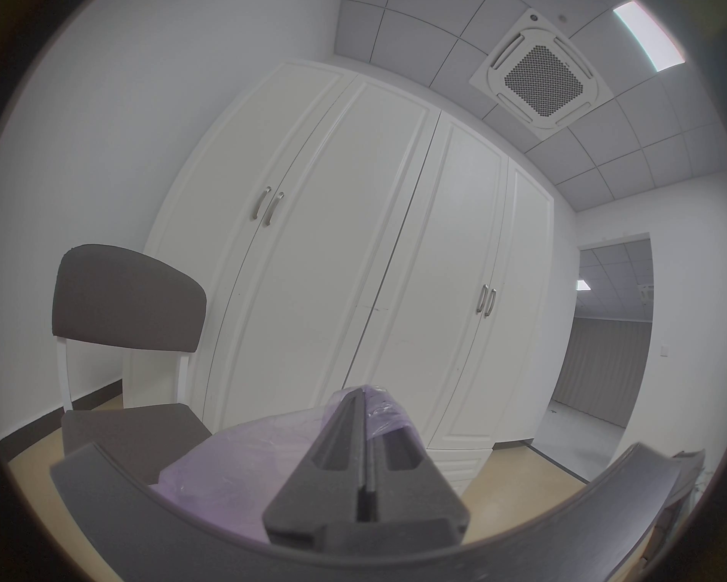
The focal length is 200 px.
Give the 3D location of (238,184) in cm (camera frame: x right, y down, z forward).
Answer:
(-39.0, -33.3, 50.6)

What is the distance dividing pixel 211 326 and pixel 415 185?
78.6 cm

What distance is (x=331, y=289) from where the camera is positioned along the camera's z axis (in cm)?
55.6

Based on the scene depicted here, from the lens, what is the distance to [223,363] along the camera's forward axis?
49.2cm

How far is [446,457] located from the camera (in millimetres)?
619

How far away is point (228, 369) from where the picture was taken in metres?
0.49

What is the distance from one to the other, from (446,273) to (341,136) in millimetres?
591

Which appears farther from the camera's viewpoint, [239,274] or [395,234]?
[395,234]

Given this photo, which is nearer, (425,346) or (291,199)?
(291,199)

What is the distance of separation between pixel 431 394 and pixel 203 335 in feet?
2.48

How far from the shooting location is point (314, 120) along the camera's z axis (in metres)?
0.55

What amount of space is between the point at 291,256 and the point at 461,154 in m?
0.77

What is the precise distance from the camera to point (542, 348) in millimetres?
1383

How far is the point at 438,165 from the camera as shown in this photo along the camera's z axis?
0.63m

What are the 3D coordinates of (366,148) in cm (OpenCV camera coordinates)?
(0.9, -48.2, 58.4)

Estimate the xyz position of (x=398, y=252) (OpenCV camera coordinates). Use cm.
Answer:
(10.7, -11.7, 59.5)

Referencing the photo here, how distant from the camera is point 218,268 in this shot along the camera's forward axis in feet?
1.63

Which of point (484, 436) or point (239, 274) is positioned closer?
point (239, 274)

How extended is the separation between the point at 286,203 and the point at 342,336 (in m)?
0.42

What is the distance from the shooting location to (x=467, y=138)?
669mm

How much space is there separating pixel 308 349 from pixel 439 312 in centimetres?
42.5
